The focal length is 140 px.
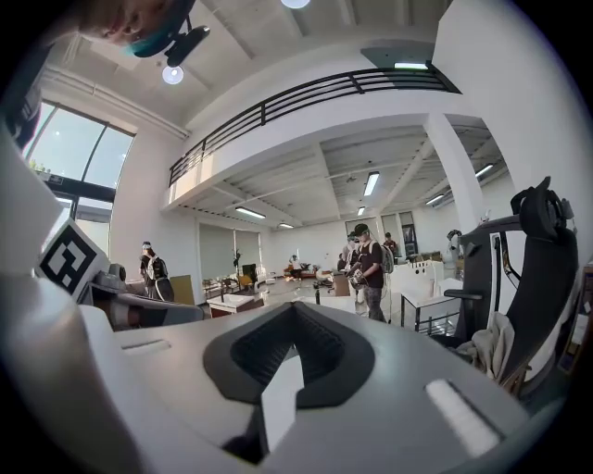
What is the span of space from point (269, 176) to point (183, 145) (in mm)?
3250

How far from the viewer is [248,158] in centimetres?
163.8

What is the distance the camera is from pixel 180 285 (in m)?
2.96

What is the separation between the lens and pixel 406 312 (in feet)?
6.41

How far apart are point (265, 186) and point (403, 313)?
130.28 inches

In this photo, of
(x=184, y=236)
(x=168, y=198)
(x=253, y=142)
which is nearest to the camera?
(x=253, y=142)

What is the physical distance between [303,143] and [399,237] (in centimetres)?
465.4

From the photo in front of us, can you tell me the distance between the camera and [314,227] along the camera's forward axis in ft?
17.03

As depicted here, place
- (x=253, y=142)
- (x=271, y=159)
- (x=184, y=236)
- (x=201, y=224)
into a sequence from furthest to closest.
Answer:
(x=201, y=224)
(x=184, y=236)
(x=271, y=159)
(x=253, y=142)

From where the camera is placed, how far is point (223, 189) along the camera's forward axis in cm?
249.3

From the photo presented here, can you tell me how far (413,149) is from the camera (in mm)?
1883

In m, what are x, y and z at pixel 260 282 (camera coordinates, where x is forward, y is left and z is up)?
(4.827, 1.291, -1.712)

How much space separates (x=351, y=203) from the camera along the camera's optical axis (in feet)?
15.01

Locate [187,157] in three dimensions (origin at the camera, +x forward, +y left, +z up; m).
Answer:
(2.622, 2.629, 1.876)

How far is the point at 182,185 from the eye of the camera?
221.1 cm

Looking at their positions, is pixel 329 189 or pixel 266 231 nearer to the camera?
pixel 329 189

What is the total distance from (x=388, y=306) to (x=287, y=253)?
3642mm

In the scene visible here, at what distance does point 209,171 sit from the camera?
1896 millimetres

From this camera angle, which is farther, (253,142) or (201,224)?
(201,224)

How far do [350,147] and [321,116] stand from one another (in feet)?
2.85

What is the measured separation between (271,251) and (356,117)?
4.68m

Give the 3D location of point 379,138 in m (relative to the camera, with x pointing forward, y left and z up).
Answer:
(1.715, -1.270, 1.492)

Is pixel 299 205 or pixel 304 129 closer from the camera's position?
pixel 304 129
